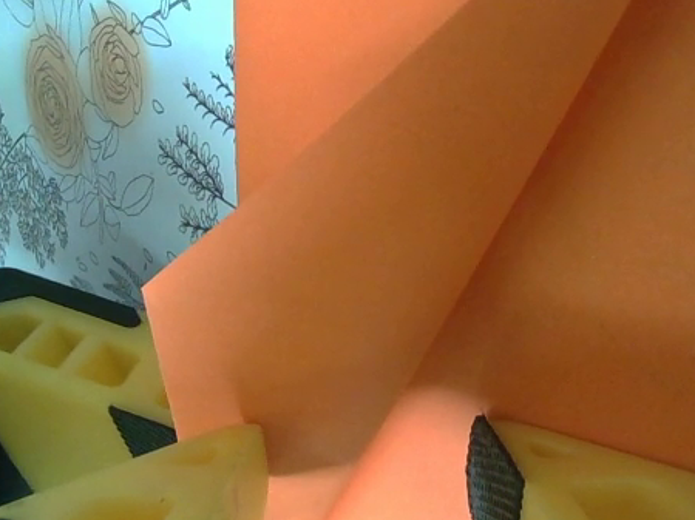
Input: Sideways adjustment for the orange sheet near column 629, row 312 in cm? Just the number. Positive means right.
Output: +3.1
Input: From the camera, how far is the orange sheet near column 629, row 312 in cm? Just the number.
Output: 7.3
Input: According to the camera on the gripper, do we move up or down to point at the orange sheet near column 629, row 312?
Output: up
